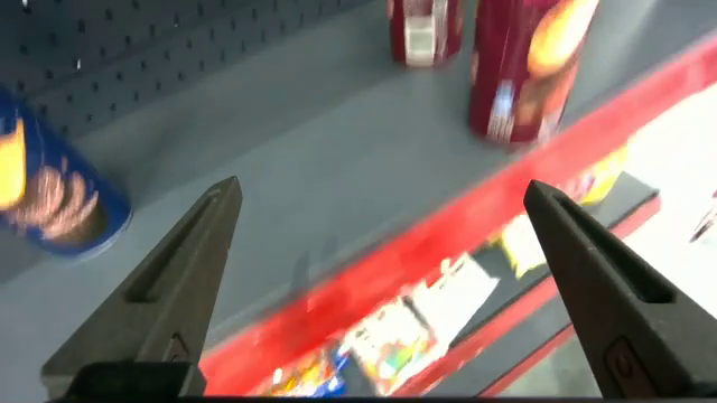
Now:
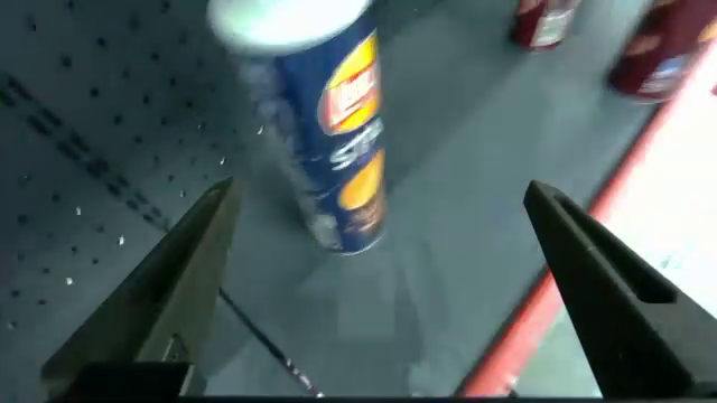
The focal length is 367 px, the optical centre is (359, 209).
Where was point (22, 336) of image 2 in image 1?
out of view
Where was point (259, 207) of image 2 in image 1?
hidden
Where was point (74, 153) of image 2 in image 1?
out of view
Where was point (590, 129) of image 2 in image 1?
[404, 173]
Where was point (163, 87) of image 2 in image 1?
out of view
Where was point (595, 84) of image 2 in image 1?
[453, 118]
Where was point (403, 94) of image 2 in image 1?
[252, 100]
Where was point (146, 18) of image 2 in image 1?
out of view
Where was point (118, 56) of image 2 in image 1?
out of view
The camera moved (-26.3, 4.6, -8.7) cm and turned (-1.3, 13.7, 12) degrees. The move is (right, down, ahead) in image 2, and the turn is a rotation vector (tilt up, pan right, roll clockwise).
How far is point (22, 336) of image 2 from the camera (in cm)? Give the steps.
Same point in image 1: out of view, so can't triangulate
Depth by eye: about 31.6 cm
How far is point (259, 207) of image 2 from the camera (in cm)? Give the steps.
Same point in image 1: hidden, so can't triangulate
Depth by eye: about 35.2 cm
